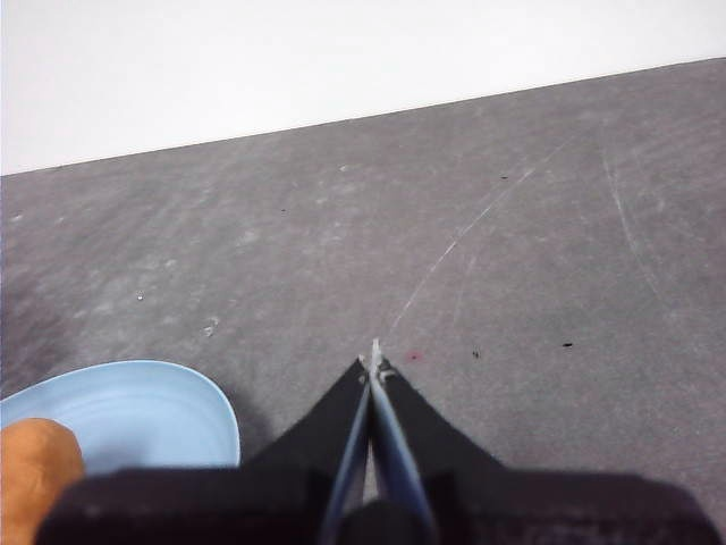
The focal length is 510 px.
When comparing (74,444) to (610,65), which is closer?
(74,444)

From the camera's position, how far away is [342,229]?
0.47 metres

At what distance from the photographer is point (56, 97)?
75.4 centimetres

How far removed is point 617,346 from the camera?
0.29 metres

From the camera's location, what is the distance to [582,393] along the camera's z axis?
0.27 m

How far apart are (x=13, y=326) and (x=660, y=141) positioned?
1.986ft

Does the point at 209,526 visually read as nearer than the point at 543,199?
Yes

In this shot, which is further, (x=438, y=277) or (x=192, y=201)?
(x=192, y=201)

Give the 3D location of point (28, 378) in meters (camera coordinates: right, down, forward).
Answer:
(-0.240, 0.075, 0.359)

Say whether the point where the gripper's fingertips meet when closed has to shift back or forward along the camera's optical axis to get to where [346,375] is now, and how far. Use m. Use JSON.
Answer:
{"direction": "back", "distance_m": 0.017}

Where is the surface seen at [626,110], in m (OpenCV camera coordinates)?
(0.289, -0.182, 0.583)

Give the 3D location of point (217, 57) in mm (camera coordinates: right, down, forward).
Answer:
(-217, -299, 719)

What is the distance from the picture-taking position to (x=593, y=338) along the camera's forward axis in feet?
0.97

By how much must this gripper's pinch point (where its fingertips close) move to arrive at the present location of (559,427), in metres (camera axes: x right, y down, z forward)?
(0.092, 0.051, 0.118)

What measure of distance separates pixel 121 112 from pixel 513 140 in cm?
57.1

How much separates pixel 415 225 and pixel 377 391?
0.34 metres

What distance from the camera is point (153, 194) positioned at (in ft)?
2.05

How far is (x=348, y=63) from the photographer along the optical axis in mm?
717

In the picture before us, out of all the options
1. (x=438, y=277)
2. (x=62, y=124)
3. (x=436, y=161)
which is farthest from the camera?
(x=62, y=124)

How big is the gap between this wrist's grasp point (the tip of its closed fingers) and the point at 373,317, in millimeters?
216

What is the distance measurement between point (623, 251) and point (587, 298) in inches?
2.39

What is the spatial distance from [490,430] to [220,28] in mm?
659

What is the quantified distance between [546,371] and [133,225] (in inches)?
18.05

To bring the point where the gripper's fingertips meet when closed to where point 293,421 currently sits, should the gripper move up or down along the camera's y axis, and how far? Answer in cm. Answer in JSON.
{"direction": "down", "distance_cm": 5.8}

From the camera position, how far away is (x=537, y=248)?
385 millimetres

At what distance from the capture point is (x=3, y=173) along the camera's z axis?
82.0 centimetres

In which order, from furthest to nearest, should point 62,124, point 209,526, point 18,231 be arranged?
point 62,124 → point 18,231 → point 209,526
